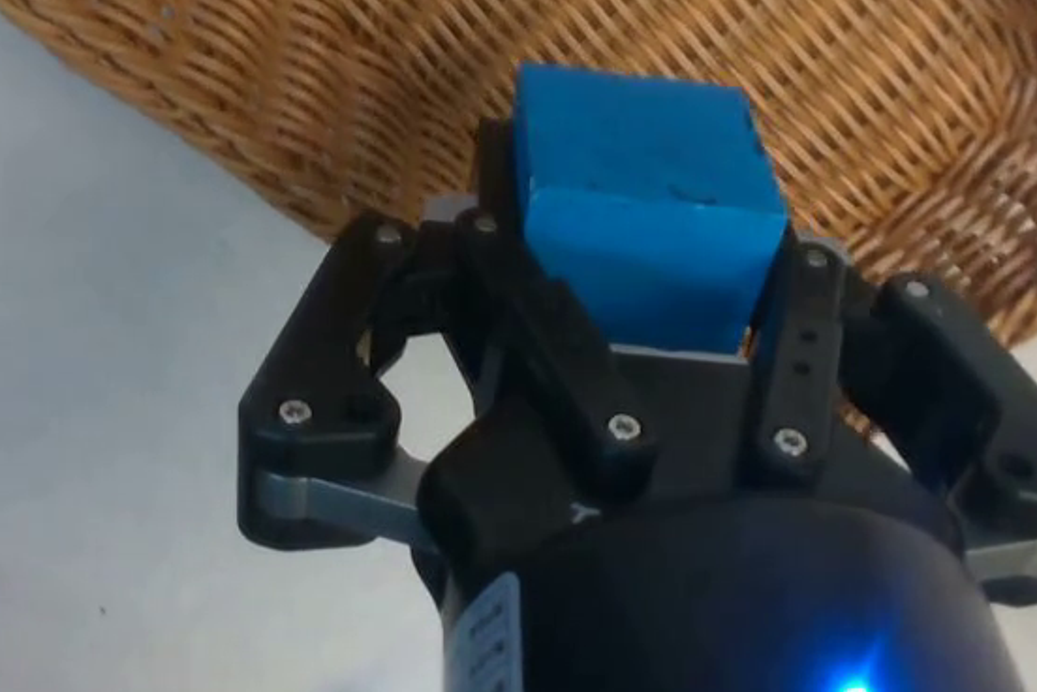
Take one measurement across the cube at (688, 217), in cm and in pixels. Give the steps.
True size ≈ 4.2 cm
Endpoints: (521, 199), (784, 228)
Apparent size = √((784 − 521)² + (228 − 199)²) = 265 px
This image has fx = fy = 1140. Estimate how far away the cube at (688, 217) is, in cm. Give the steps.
Distance = focal length × true size / apparent size = 1140 × 4.2 / 265 = 18.1 cm
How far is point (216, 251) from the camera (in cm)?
38.7
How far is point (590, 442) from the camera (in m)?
0.14
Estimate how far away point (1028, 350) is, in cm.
43.2
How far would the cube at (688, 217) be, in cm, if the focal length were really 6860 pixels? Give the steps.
Distance = focal length × true size / apparent size = 6860 × 4.2 / 265 = 108.7 cm
